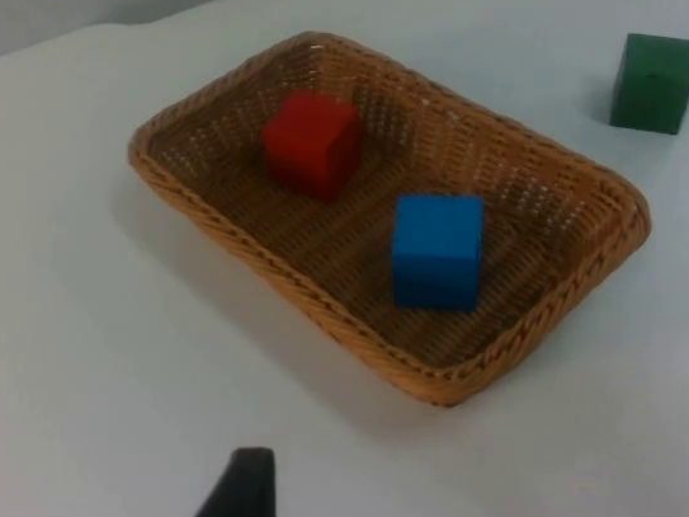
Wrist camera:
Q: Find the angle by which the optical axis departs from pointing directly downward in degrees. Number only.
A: 42
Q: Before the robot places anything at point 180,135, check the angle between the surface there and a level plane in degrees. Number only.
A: 81
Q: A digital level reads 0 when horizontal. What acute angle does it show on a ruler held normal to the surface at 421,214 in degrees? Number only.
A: 89
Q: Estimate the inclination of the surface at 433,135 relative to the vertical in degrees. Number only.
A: 14
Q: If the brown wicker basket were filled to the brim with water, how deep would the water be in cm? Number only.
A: 5.5
